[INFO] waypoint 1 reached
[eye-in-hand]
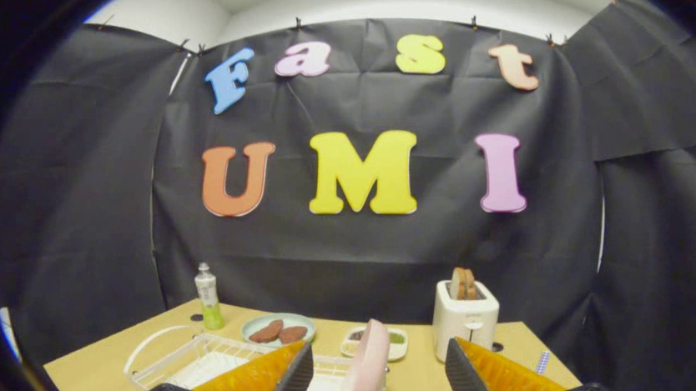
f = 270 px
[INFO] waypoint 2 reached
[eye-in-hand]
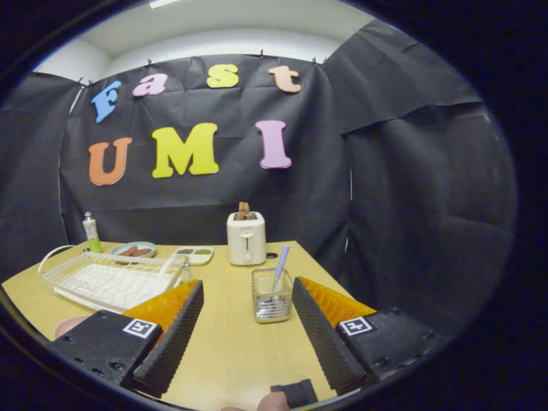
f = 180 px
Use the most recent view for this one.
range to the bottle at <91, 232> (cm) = 45.6
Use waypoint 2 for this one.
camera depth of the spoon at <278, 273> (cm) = 33.8
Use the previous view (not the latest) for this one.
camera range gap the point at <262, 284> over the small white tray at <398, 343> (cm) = 32.4
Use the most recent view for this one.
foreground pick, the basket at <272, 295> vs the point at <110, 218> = basket at <272, 295>
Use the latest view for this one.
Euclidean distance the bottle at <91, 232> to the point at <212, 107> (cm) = 92.5
